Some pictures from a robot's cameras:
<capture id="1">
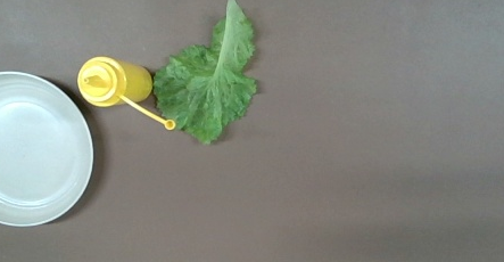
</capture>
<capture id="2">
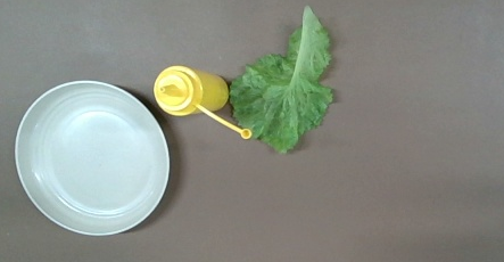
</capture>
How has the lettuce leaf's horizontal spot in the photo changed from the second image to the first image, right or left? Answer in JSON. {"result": "left"}
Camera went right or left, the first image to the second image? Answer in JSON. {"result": "left"}
